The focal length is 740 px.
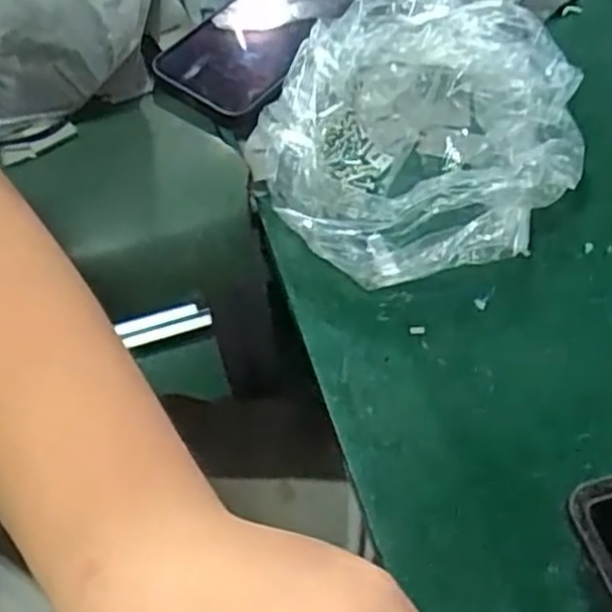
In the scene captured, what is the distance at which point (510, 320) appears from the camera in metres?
0.35

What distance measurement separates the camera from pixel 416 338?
347 millimetres

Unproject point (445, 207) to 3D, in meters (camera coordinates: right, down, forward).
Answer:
(0.065, -0.048, 0.355)

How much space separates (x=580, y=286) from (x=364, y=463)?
0.444ft

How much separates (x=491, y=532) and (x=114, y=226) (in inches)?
9.07

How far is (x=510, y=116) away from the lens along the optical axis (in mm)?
378

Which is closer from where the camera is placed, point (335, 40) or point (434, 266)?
point (434, 266)

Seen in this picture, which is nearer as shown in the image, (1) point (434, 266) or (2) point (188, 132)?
(1) point (434, 266)

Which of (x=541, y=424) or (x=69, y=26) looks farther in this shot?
(x=69, y=26)

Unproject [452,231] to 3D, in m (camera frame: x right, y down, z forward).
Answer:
(0.069, -0.037, 0.356)

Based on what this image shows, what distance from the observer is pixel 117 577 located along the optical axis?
0.21m

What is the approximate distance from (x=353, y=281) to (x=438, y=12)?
149 millimetres

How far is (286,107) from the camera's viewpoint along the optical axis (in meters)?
0.40

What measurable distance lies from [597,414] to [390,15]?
224 mm

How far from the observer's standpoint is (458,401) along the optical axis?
1.096 feet

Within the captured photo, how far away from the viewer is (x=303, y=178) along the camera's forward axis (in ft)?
1.21

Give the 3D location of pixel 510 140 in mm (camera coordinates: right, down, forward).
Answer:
(102, -85, 377)

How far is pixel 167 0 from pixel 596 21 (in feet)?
0.86

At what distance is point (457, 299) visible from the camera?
1.166 feet

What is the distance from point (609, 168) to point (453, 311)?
119 millimetres

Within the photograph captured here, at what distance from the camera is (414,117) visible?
38.9cm
